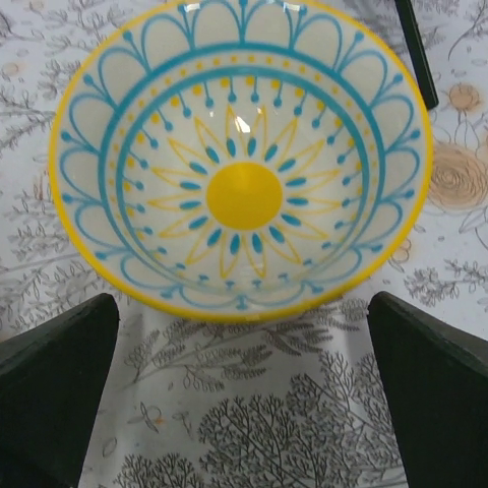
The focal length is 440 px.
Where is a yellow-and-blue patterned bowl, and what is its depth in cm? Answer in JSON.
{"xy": [241, 158], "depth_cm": 18.3}
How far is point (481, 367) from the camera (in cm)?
8.2
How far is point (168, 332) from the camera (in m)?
0.19
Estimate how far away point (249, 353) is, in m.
0.18
